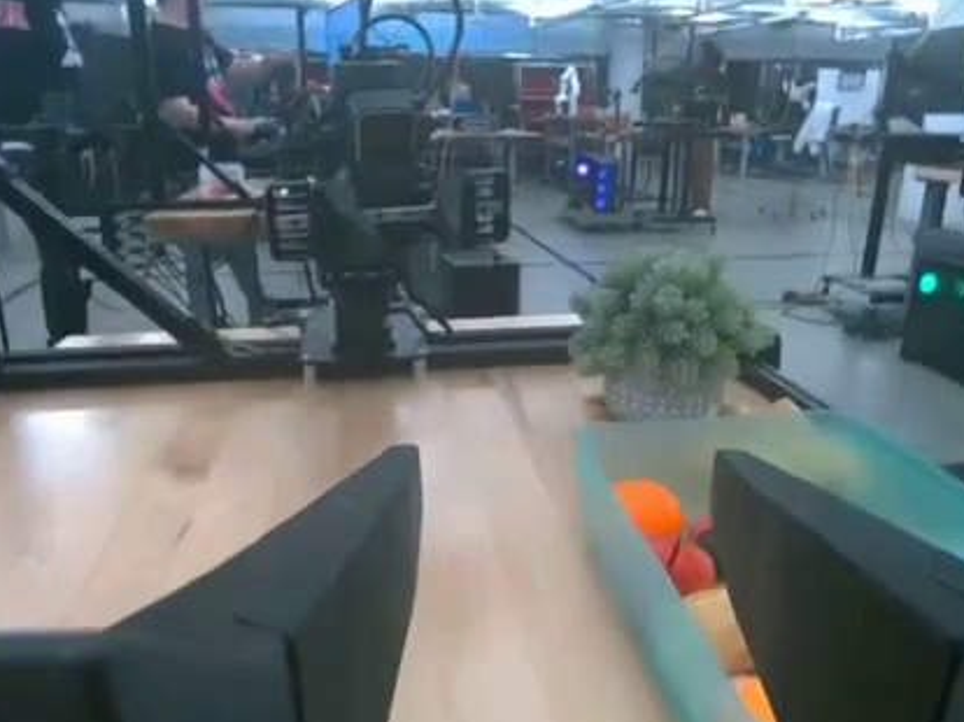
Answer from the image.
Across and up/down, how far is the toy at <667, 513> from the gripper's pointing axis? It's 9.1 centimeters to the right and 17.6 centimeters down in the gripper's frame.
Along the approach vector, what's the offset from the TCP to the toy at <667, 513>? The toy at <667, 513> is 28.5 centimeters ahead.
